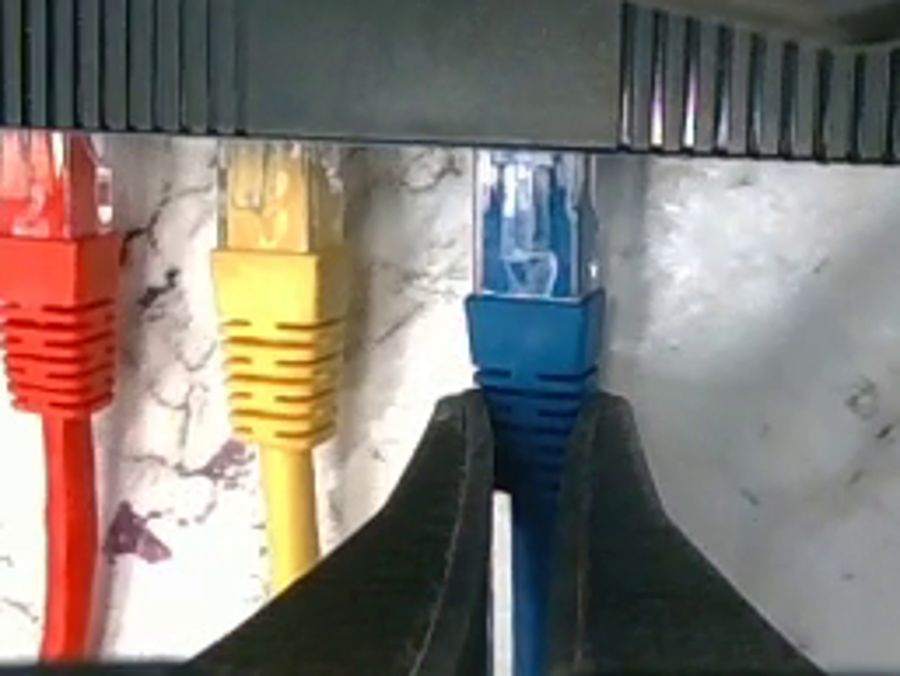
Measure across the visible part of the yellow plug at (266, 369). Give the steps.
Physical size: about 1.2 cm
Opposite edges: (225, 369), (337, 369)
Apparent size = 337 - 225 = 112 px
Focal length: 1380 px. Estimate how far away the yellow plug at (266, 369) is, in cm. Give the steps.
Distance from the camera = focal length * physical size / apparent size = 1380 * 1.2 / 112 = 14.8 cm
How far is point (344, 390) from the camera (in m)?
0.165
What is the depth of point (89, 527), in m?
0.168
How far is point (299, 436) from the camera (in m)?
0.153
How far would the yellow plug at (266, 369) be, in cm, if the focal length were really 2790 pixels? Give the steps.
Distance from the camera = focal length * physical size / apparent size = 2790 * 1.2 / 112 = 29.9 cm
